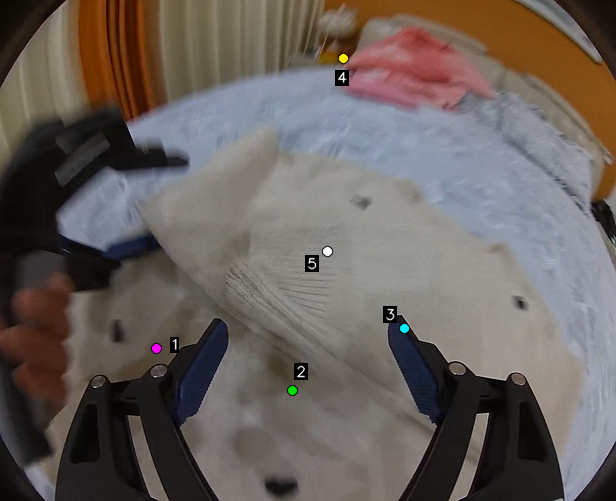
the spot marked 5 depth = 21 cm
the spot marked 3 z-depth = 10 cm
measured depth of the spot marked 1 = 14 cm
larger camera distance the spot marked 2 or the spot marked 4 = the spot marked 4
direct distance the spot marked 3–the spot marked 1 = 17 cm
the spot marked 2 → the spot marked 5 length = 12 cm
